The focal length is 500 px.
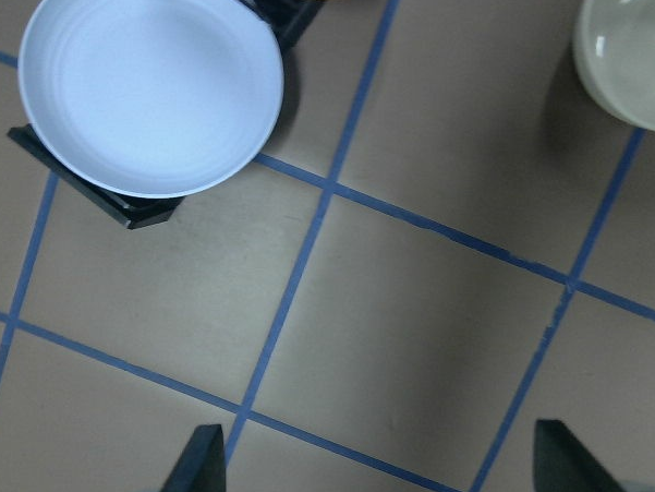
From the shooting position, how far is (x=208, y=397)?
0.500 meters

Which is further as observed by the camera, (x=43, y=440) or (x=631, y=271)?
(x=43, y=440)

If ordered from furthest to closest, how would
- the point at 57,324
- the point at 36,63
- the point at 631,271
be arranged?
1. the point at 57,324
2. the point at 631,271
3. the point at 36,63

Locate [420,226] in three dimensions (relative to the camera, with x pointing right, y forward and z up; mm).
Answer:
(85, 461, 18)

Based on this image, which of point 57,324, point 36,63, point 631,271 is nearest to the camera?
point 36,63

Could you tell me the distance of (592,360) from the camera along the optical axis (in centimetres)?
47.3

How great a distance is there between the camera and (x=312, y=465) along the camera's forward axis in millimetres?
506

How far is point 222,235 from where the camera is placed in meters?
0.473

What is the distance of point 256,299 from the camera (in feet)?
1.578

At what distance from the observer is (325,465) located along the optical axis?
505 millimetres

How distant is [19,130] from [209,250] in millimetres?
189

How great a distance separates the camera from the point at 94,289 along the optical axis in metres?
0.488

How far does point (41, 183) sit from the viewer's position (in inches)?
18.54

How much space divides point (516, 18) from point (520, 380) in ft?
1.079

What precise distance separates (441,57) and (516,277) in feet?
0.686

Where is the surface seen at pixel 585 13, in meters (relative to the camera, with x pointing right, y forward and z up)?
(0.206, 0.397, 0.185)

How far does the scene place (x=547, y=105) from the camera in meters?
0.438

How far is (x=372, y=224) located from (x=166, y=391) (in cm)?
26.2

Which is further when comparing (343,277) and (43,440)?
(43,440)

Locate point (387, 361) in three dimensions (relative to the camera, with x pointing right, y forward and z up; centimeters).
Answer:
(5.8, 48.4, -11.1)

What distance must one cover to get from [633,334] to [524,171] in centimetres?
18.7

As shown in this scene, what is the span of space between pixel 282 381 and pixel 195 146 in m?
0.236
